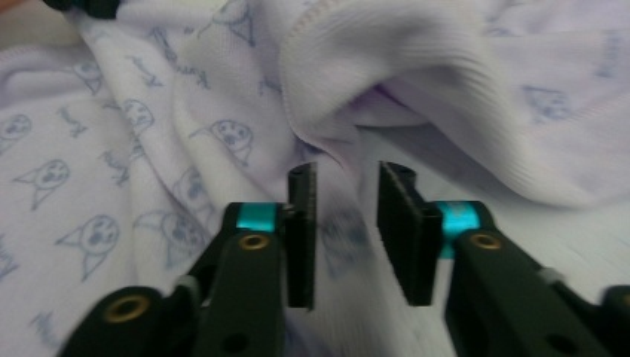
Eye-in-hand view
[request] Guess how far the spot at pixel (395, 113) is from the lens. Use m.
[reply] 0.136
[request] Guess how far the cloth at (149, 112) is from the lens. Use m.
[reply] 0.146
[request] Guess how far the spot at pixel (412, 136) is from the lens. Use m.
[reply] 0.161
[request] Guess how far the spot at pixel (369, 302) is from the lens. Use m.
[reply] 0.123
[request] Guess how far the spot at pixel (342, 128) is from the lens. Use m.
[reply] 0.116
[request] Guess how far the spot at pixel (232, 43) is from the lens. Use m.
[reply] 0.132
